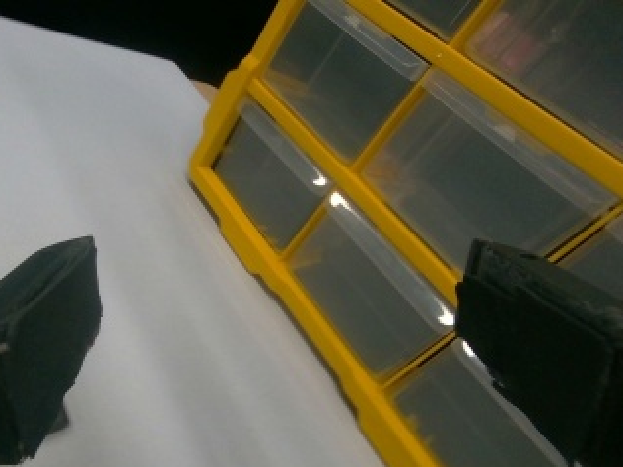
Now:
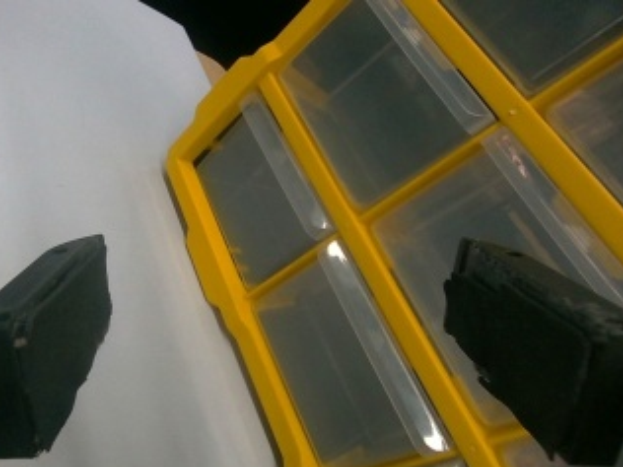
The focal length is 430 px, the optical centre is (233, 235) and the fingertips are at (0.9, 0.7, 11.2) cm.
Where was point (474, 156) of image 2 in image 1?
[422, 97]
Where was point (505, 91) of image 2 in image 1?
[429, 42]
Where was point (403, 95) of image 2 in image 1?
[367, 70]
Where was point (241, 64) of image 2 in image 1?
[230, 77]
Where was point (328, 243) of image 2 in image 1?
[330, 195]
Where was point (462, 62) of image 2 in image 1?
[393, 29]
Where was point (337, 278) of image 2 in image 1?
[345, 220]
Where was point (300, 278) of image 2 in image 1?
[318, 233]
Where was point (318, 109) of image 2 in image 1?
[301, 97]
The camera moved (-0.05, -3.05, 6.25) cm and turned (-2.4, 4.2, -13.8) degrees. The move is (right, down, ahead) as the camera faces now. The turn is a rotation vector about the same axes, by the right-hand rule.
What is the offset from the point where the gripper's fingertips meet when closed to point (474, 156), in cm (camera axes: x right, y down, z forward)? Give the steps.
In image 1: (422, 97)
Lens distortion: small
Corrected for the turn = (422, 97) rotated by (2.4, -4.2, 13.8) degrees = (416, 126)
Shift in x = 416 - 474 = -58 px
Pixels from centre = 416 - 233 = 183 px
Depth = (focal length * move right - pixels from centre * move ahead) / shift = (430 * (-0.05) - 183 * 6.25) / (-58) = (-21.5 - 1143.75) / (-58) = -1165.25 / (-58) = 20.1 cm
Right of the camera = (x - centre x) * depth / focal length = (474 - 233) * 20.1 / 430 = 11.3 cm
Down from the camera = (y - centre y) * depth / focal length = (156 - 235) * 20.1 / 430 = -3.7 cm
From the fingertips = (right, down, depth) - fingertips = (11.3, -3.7, 20.1) - (0.9, 0.7, 11.2) = (10.4, -4.4, 8.9) cm
Between the fingers? no
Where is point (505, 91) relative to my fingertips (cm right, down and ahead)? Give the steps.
In image 1: (429, 42)
Lens distortion: small
Corrected for the turn = (429, 42) rotated by (2.4, -4.2, 13.8) degrees = (437, 75)
Shift in x = 437 - 505 = -68 px
Pixels from centre = 437 - 233 = 204 px
Depth = (focal length * move right - pixels from centre * move ahead) / shift = (430 * (-0.05) - 204 * 6.25) / (-68) = (-21.5 - 1275) / (-68) = -1296.5 / (-68) = 19.1 cm
Right of the camera ≈ 12.2 cm
Down from the camera ≈ -6.5 cm
From the fingertips = (right, down, depth) - fingertips = (12.2, -6.5, 19.1) - (0.9, 0.7, 11.2) = (11.3, -7.2, 7.9) cm
Between the fingers? no
